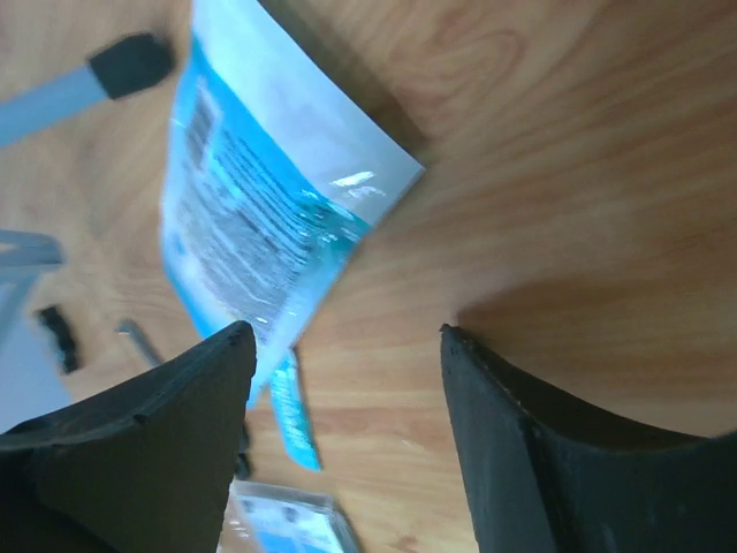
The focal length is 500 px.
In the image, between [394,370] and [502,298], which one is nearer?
[502,298]

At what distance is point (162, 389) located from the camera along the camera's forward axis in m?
0.092

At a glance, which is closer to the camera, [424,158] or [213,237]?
[424,158]

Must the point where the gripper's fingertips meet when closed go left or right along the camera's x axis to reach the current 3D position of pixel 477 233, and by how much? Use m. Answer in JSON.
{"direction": "right", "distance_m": 0.033}

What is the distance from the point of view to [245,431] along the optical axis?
28.7 cm

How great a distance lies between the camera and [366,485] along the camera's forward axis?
22.0 centimetres

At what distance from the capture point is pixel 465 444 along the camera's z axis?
135 millimetres

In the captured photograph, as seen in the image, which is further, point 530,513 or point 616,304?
point 616,304

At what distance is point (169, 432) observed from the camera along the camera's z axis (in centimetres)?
8.9

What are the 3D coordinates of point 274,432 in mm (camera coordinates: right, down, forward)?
(-50, 83, 263)

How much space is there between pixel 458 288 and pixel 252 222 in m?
0.076

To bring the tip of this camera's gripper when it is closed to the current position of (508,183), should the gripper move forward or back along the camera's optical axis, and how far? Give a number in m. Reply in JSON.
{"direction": "back", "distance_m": 0.031}

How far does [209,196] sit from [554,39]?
131 millimetres

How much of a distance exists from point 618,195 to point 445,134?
0.044 meters

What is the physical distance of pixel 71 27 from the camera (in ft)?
0.781

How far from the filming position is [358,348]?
7.24 inches

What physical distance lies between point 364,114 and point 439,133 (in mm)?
20

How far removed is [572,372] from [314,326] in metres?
0.103

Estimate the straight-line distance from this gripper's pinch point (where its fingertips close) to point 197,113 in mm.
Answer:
94

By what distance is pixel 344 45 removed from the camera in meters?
0.135

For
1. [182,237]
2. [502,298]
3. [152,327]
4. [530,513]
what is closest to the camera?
[530,513]

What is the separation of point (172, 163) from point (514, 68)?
14.6 cm

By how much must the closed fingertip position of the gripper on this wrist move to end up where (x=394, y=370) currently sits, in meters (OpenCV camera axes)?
(0.014, 0.016, 0.026)

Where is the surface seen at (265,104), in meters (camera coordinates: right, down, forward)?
(-0.030, -0.051, 0.146)

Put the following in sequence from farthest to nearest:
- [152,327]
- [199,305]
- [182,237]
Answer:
[152,327], [199,305], [182,237]

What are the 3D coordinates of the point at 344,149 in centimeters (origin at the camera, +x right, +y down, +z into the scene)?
(-0.6, -3.5, 13.5)

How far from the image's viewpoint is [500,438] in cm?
9.6
